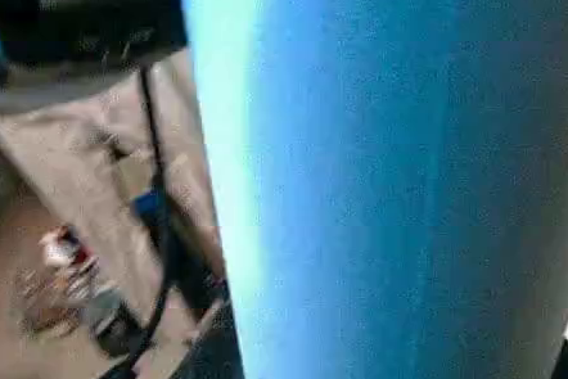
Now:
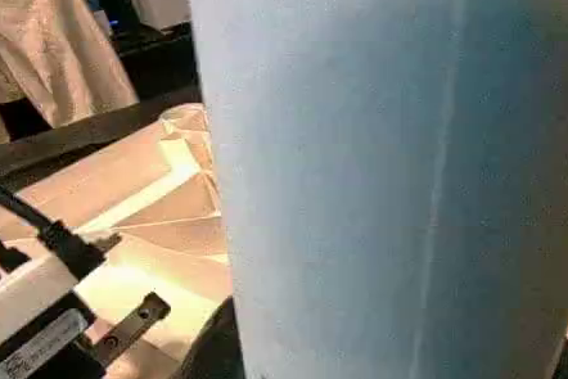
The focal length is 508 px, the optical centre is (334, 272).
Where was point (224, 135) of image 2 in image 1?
moved
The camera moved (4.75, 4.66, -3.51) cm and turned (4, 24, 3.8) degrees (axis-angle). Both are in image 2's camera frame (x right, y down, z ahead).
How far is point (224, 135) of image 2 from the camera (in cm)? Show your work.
In image 1: it moved, so can't triangulate
Depth by eye ≈ 5.1 cm
